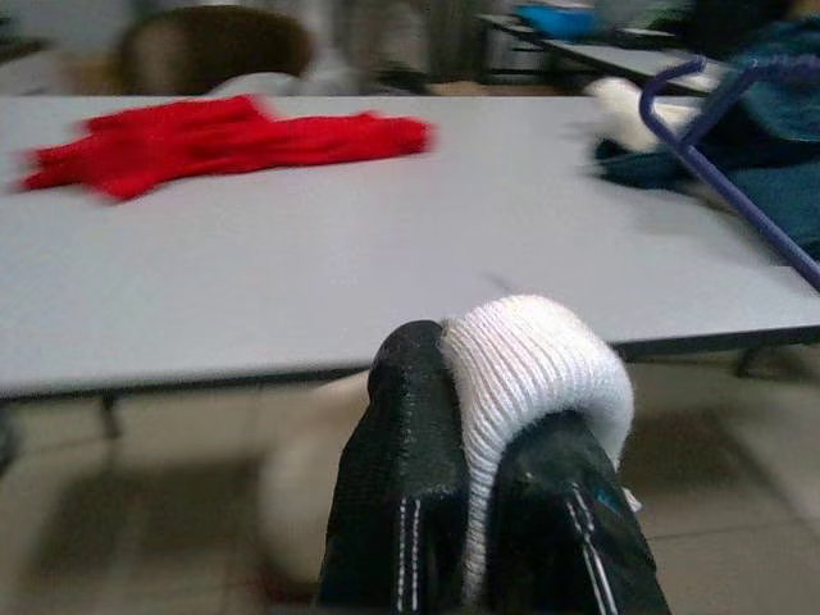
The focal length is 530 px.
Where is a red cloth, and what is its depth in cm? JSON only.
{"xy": [135, 150], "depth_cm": 52.5}
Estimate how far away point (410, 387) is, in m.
0.07
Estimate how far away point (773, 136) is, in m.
0.47
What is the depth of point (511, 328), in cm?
6.9
